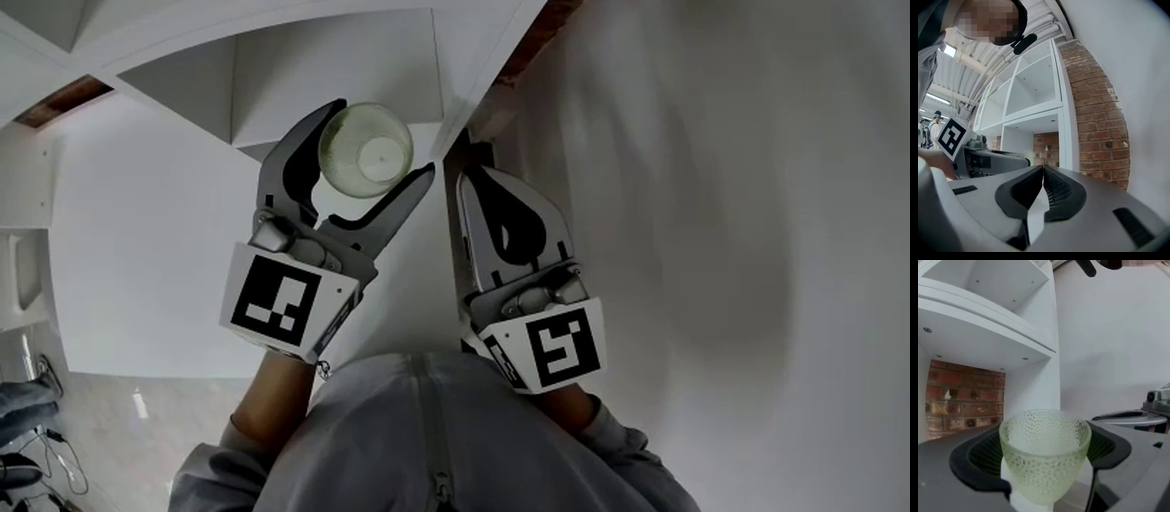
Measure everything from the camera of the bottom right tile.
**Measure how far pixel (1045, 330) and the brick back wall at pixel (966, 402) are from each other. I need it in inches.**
About 14.8 inches apart.

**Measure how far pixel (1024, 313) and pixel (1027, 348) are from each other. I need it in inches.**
About 10.8 inches apart.

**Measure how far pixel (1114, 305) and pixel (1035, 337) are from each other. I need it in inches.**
About 23.2 inches apart.

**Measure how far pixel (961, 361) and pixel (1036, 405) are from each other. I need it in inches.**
About 9.3 inches apart.

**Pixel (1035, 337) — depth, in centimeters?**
Its depth is about 14.9 centimeters.

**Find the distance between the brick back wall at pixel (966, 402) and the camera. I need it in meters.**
0.296 meters or so.

